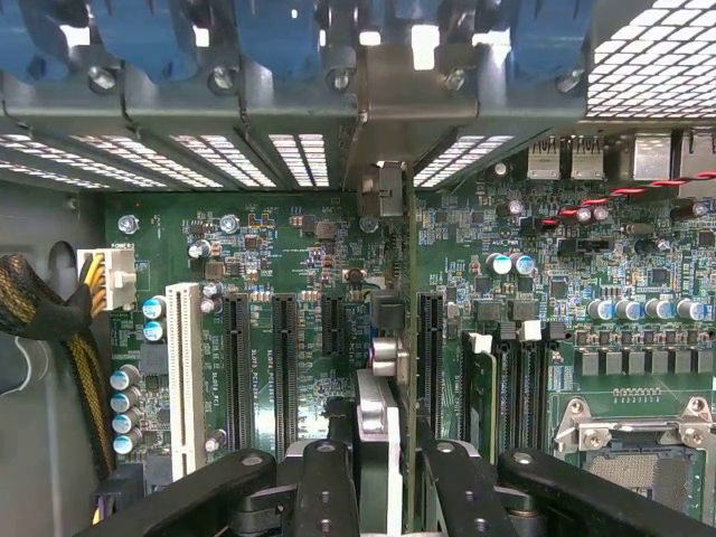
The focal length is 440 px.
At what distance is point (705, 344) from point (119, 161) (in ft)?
0.795

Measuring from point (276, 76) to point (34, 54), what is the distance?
3.6 cm

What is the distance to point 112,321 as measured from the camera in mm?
185

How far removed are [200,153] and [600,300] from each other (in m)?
0.171

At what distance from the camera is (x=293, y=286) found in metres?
0.187

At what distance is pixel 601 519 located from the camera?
0.080 meters

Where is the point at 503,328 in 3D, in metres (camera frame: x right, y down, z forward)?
(0.058, 0.021, 0.174)

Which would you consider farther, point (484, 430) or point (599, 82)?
point (484, 430)

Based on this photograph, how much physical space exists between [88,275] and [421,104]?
132 mm

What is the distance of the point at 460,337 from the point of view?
191 mm

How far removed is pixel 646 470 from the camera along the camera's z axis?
19.6 centimetres

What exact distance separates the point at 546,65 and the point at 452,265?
0.122 meters

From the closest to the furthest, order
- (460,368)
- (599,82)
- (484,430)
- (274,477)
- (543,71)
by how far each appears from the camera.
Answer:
(543,71) < (274,477) < (599,82) < (484,430) < (460,368)

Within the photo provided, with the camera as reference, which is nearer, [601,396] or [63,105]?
[63,105]

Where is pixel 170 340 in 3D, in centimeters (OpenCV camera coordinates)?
(-7.4, 2.6, 17.3)

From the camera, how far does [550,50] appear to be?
0.225 feet

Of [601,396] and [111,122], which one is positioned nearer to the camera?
[111,122]

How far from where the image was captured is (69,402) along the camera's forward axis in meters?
0.170

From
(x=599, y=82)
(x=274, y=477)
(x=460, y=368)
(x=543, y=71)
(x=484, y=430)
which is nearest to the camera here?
(x=543, y=71)

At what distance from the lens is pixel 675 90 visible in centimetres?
12.4

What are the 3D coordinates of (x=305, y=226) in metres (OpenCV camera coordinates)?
(-0.021, -0.020, 0.186)

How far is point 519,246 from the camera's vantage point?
0.623 ft

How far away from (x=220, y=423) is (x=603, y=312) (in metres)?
0.170
